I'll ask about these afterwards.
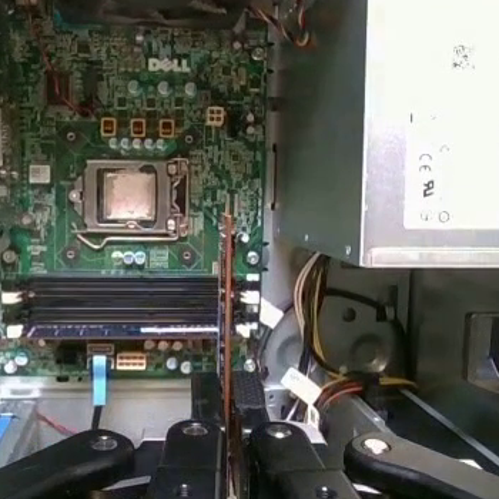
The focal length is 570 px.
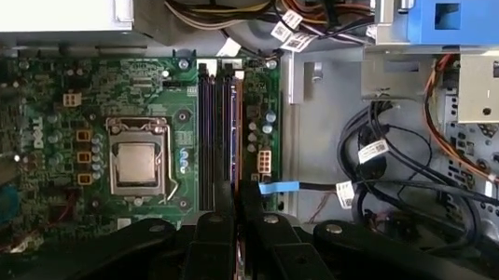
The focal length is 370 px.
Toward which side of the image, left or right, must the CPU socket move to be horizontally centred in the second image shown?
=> right
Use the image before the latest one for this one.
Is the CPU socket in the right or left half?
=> left
